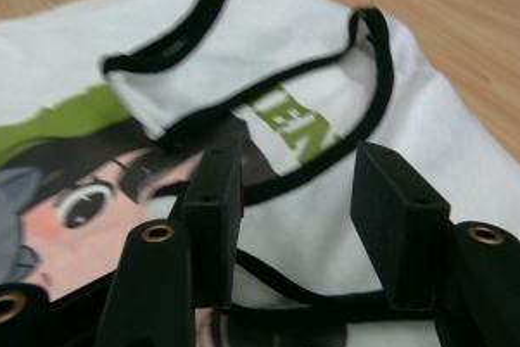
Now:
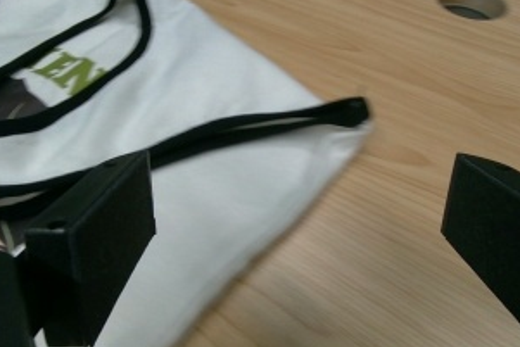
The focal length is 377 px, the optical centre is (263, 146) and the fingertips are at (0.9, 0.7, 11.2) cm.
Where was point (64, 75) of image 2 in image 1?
[295, 131]
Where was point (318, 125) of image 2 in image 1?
out of view
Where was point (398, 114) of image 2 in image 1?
out of view
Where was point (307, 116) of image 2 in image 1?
out of view
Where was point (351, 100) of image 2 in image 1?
out of view
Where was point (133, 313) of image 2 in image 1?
out of view
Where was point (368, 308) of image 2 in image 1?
out of view
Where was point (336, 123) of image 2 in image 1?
out of view
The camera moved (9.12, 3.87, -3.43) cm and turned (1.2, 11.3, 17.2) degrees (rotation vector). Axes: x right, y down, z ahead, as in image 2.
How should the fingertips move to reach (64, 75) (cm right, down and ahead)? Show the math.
In image 1: (295, 131)
Lens distortion: small
Corrected for the turn = (295, 131) rotated by (-1.2, -11.3, -17.2) degrees = (217, 141)
Disparity in x = 217 - 64 = 153 px
Pixels from centre = 217 - 263 = -46 px
Depth = (focal length * move right - pixels from centre * move ahead) / disparity = (377 * 9.12 - (-46) * (-3.43)) / 153 = (3438.24 - 157.78) / 153 = 3280.46 / 153 = 21.4 cm
Right of the camera = (x - centre x) * depth / focal length = (64 - 263) * 21.4 / 377 = -11.3 cm
Down from the camera = (y - centre y) * depth / focal length = (75 - 146) * 21.4 / 377 = -4.0 cm
Offset = (right, down, depth) - fingertips = (-11.3, -4.0, 21.4) - (0.9, 0.7, 11.2) = (-12.2, -4.7, 10.2) cm
Between the fingers? no
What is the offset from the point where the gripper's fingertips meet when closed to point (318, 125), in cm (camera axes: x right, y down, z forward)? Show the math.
In image 1: out of view, so can't triangulate
Depth ≈ 18.4 cm
Right of the camera = (x - centre x) * depth / focal length = (318 - 263) * 18.4 / 377 = 2.7 cm
Down from the camera = (y - centre y) * depth / focal length = (125 - 146) * 18.4 / 377 = -1.0 cm
Offset = (right, down, depth) - fingertips = (2.7, -1.0, 18.4) - (0.9, 0.7, 11.2) = (1.8, -1.7, 7.2) cm
Between the fingers? no
